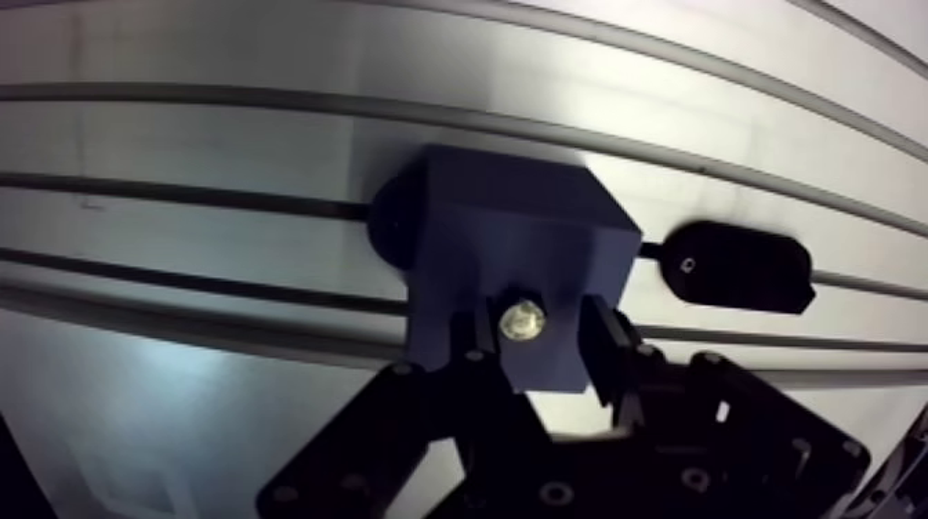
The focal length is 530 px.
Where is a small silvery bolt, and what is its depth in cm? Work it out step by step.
Position in the image: (524, 316)
Endpoints: (507, 337), (538, 306)
Apparent size = √((538 − 507)² + (337 − 306)²) = 44 px
Real size ≈ 1.5 cm
Depth = focal length × real size / apparent size = 530 × 1.5 / 44 = 18.1 cm
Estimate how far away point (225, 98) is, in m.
0.219
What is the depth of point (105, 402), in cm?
28.3
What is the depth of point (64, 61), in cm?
19.5
